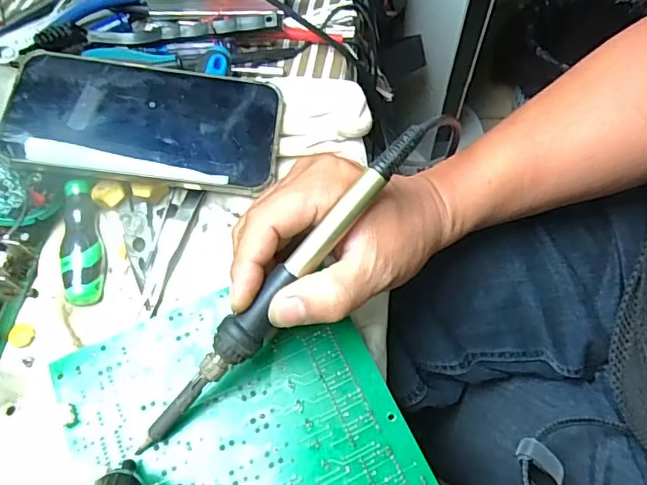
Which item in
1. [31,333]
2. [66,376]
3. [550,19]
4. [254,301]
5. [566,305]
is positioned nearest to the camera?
[254,301]

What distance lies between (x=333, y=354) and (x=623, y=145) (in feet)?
0.681

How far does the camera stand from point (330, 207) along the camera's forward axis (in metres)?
0.258

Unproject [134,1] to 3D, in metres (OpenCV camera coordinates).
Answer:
(-0.145, -0.186, 0.400)

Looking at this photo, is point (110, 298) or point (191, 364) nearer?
point (191, 364)

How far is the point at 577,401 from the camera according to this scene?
39.4 cm

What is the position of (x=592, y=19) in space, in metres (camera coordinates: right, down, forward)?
(0.512, -0.423, 0.993)

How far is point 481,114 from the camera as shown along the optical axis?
1.178 m

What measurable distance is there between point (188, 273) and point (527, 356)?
0.849 ft

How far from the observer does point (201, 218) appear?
32.9 centimetres

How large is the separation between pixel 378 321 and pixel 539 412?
16.9 centimetres

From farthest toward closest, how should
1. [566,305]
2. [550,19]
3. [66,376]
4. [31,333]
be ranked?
[550,19] → [566,305] → [31,333] → [66,376]

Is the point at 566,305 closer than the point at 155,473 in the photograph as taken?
No

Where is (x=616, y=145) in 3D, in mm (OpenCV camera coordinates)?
(171, -57, 307)

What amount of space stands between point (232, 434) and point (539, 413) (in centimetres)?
24.5

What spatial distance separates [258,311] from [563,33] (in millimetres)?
977

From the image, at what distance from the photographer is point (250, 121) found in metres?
0.328

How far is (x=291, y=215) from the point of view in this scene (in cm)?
25.2

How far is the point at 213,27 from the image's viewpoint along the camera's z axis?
0.376 meters

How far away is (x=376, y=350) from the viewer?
0.312 meters

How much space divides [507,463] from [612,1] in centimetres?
97.0

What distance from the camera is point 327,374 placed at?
0.930ft

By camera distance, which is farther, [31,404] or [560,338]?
[560,338]
